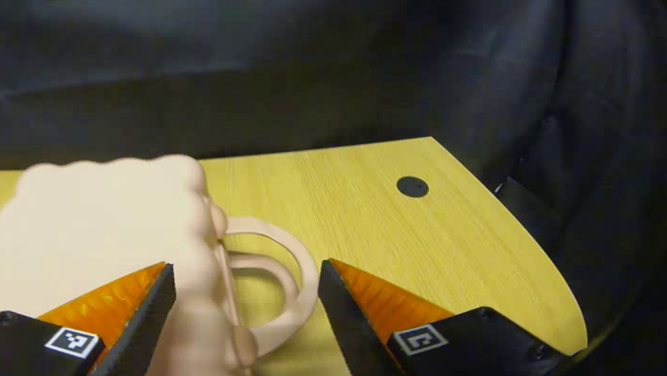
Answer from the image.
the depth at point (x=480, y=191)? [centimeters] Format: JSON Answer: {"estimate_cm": 46.5}
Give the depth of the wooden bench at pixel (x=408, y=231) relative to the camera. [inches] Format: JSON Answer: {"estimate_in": 15.4}
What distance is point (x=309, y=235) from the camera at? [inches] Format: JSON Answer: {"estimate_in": 14.6}
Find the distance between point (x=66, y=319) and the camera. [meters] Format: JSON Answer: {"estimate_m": 0.066}
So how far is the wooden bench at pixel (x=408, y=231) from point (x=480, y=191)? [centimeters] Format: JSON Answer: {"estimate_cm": 17.3}
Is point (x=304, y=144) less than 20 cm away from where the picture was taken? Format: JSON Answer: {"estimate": false}
